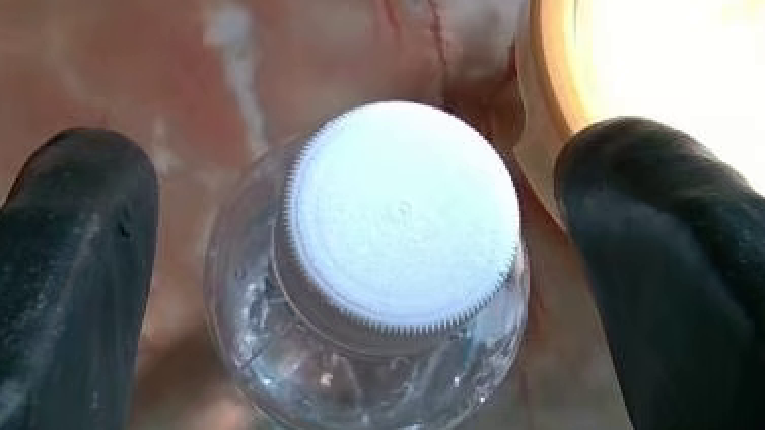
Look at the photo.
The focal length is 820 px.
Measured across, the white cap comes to 1.1in.
